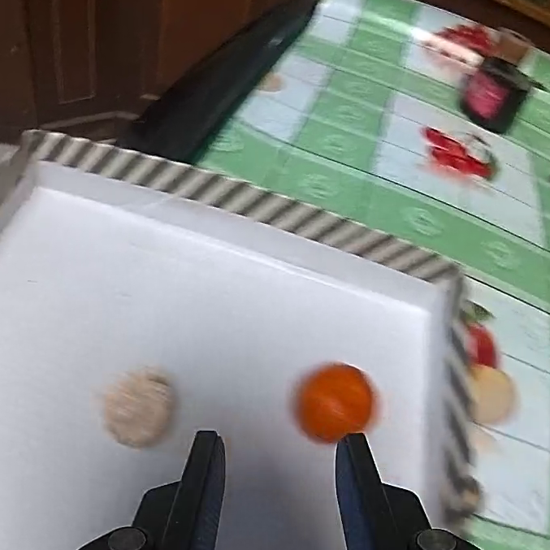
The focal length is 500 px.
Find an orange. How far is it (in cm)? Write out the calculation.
Position in the image: (335, 403)
Opposite edges: (293, 418), (373, 386)
Size in the image = √((373 - 293)² + (418 - 386)²) = 86 px
Physical size ≈ 3.4 cm
Depth = focal length × physical size / size in the image = 500 × 3.4 / 86 = 19.8 cm
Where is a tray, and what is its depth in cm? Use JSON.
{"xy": [236, 200], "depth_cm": 22.8}
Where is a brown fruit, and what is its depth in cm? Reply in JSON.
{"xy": [139, 407], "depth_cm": 17.7}
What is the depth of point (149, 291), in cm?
22.3
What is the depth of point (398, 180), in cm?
32.6
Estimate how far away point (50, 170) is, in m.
0.226
